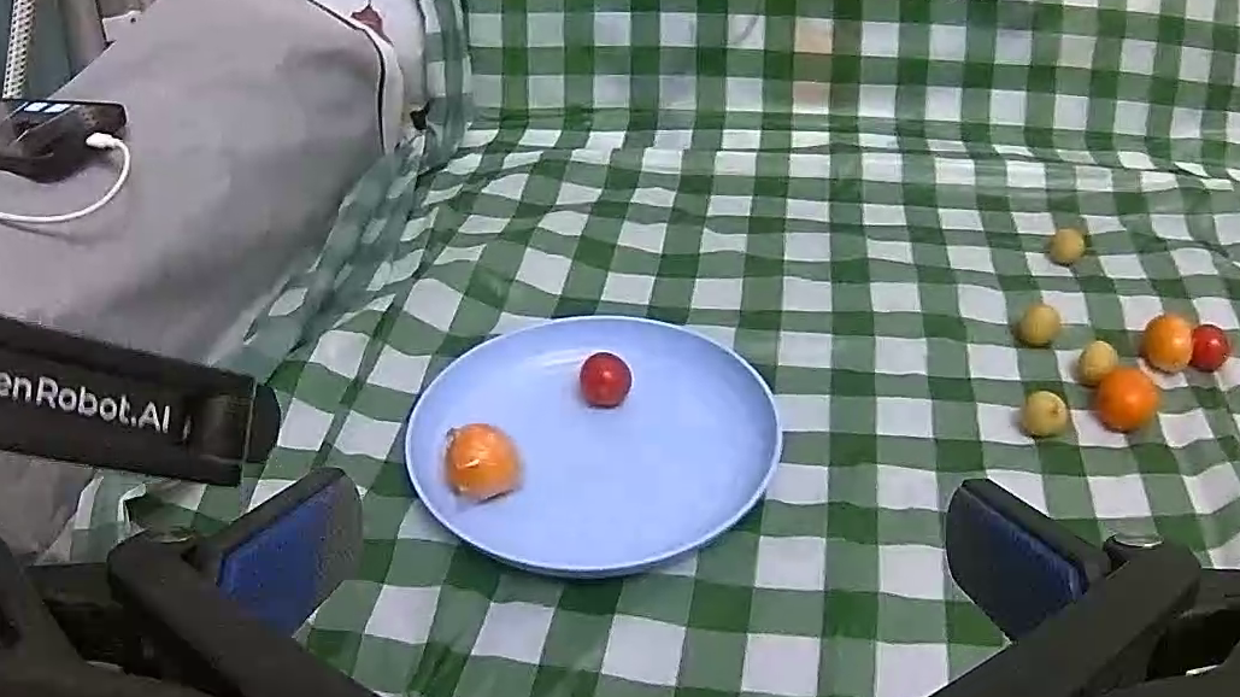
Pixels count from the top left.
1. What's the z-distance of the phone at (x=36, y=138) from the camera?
It's roughly 17.7 inches from the lens.
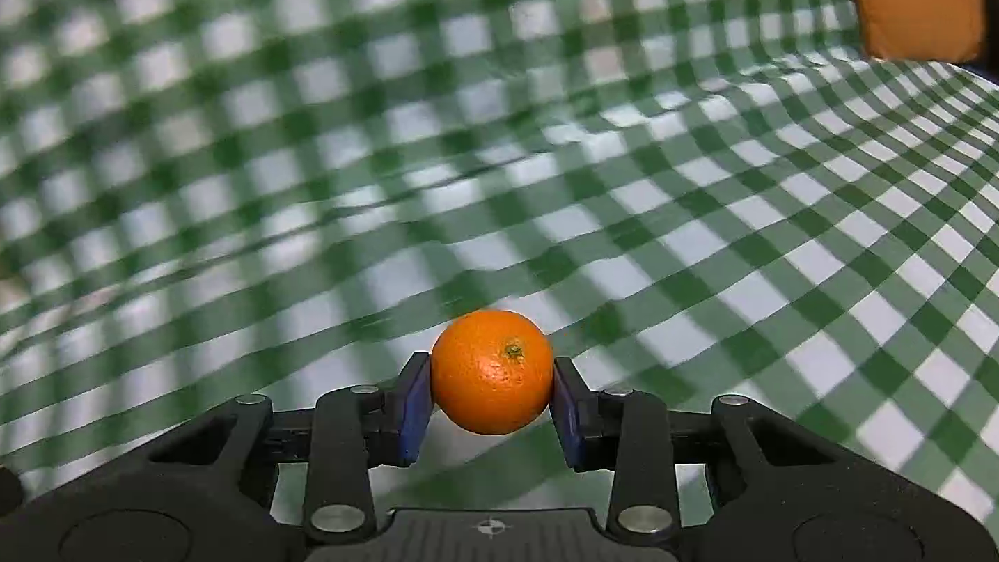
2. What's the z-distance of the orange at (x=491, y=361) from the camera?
It's roughly 4.9 inches from the lens.
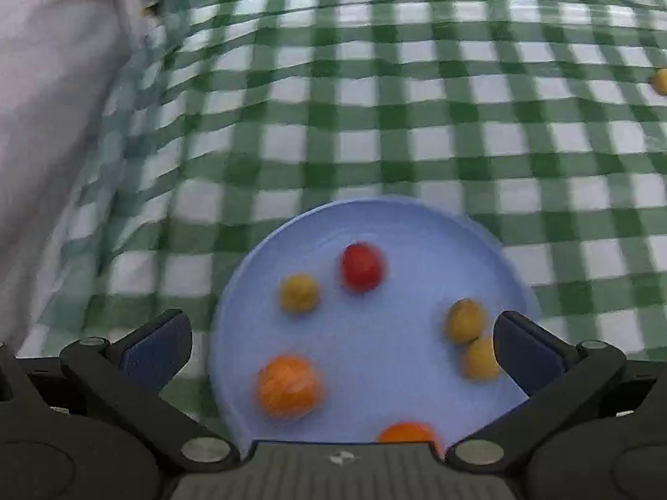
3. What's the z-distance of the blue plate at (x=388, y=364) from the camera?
It's roughly 10.7 inches from the lens.
